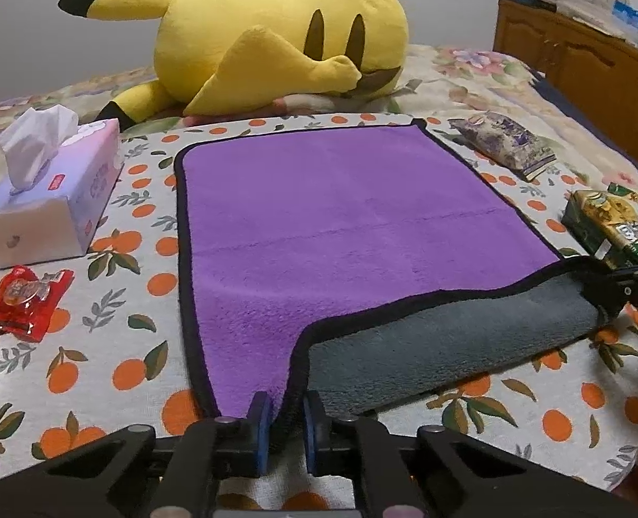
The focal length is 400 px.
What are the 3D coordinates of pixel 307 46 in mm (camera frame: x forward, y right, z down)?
(505, -11, -306)

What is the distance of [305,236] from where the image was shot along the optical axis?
282 millimetres

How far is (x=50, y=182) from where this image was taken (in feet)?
0.779

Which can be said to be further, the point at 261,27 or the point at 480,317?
the point at 261,27

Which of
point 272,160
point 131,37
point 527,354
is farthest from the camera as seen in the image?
point 131,37

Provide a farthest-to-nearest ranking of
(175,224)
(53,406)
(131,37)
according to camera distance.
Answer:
1. (131,37)
2. (175,224)
3. (53,406)

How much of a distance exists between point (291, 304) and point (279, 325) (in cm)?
1.7

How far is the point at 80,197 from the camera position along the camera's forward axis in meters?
0.249

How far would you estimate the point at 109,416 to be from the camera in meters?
0.169

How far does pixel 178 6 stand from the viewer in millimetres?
438

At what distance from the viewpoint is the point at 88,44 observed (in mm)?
1199

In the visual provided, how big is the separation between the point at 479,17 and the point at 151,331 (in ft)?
6.586

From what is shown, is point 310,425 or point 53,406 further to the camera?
point 53,406

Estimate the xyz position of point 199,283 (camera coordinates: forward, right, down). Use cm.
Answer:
(23.6, -7.4, 1.4)

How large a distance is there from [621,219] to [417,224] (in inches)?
8.09

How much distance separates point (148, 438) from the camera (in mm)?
81

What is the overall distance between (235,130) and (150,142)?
10.2 centimetres

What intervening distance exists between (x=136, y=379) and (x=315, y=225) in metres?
0.168

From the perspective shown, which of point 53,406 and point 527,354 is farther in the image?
point 527,354

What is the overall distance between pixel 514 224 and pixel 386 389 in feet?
0.729

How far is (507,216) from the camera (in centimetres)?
32.8

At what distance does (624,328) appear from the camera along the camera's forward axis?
0.769ft

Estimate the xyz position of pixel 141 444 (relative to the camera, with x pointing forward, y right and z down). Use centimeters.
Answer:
(7.6, -4.1, 4.2)
